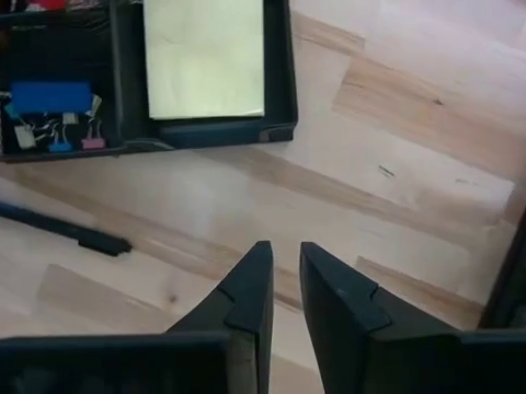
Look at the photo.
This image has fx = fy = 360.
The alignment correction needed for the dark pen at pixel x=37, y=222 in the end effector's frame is 17.2 cm to the left and 5.3 cm down.
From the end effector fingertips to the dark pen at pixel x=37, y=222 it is 22.8 cm.
